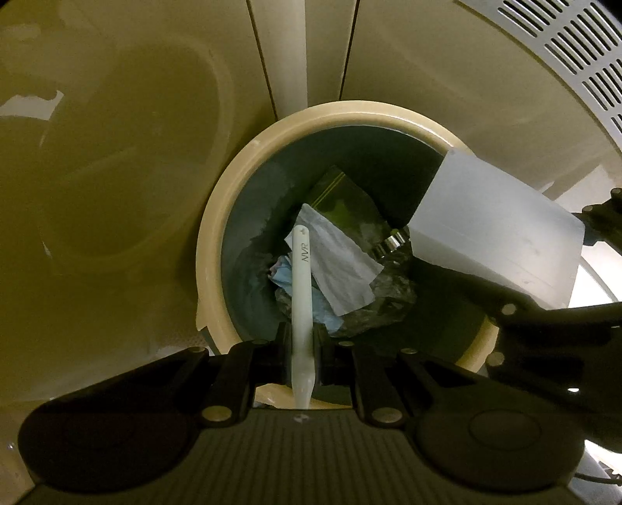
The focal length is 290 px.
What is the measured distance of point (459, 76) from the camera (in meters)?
0.20

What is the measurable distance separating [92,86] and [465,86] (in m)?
0.29

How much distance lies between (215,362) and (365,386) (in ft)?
0.18

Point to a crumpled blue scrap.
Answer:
(319, 311)

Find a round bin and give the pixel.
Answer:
[218, 218]

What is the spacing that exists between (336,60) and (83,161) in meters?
0.27

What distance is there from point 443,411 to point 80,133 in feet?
0.53

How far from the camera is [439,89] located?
0.765 feet

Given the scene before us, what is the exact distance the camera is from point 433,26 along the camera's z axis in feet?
0.52

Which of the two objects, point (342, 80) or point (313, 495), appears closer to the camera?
point (313, 495)

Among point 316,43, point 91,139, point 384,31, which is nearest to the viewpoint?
point 91,139

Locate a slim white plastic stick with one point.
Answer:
[301,280]

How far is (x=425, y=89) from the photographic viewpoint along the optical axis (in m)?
0.24

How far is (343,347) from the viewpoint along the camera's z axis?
10.2 cm

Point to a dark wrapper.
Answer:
(342, 194)

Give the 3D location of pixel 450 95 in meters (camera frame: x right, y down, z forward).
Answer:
(0.148, -0.167, 0.232)

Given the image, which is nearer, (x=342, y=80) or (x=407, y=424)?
(x=407, y=424)

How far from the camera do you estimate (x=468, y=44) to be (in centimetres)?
15.7

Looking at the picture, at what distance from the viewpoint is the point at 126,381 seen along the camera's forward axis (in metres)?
0.07

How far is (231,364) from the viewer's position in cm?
8.5

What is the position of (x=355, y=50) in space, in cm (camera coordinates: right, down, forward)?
(5.1, -21.2, 23.4)
